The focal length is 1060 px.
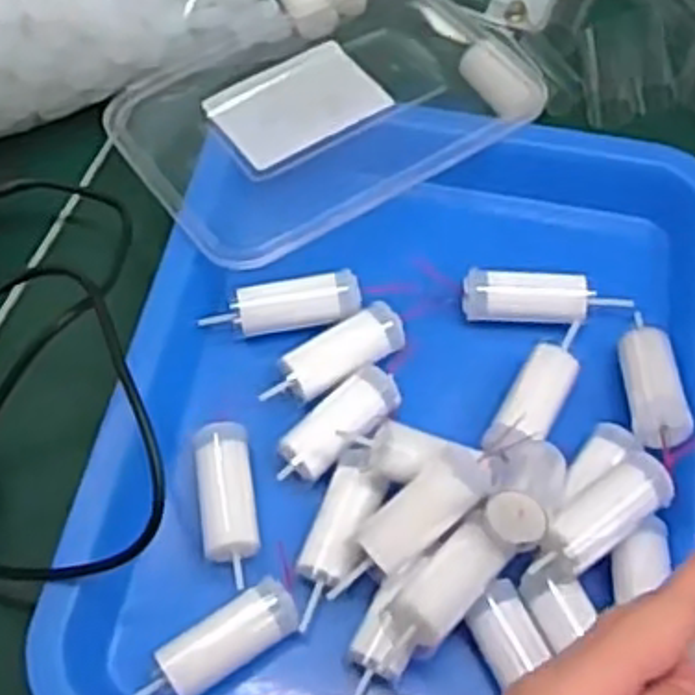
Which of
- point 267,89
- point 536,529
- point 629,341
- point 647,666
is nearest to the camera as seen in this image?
point 647,666

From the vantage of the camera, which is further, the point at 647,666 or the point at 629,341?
the point at 629,341

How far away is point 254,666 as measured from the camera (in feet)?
1.194

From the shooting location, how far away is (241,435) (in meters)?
0.397

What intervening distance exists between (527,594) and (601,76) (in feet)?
0.841

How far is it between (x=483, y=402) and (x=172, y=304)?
0.418 feet

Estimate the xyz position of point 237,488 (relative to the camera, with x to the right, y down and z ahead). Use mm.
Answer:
(-40, 51, 386)

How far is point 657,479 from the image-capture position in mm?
365

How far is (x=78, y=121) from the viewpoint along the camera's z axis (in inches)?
19.35

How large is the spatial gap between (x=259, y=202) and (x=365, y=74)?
81mm

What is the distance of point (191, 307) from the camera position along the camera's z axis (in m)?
0.428

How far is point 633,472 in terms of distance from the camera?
36.5 cm

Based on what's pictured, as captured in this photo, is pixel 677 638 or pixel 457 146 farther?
pixel 457 146

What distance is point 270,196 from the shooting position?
441mm

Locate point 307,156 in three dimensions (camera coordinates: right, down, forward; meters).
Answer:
(-0.017, -0.081, 0.450)

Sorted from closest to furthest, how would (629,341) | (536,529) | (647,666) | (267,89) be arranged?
(647,666)
(536,529)
(629,341)
(267,89)

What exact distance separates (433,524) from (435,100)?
0.662ft

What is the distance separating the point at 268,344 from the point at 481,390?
0.288ft

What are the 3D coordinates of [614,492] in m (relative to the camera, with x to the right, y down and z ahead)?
(0.091, 0.049, 0.361)

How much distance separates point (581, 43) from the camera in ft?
1.672

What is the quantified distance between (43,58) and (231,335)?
144mm

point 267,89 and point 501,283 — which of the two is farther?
point 267,89

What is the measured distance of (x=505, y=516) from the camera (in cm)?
34.1
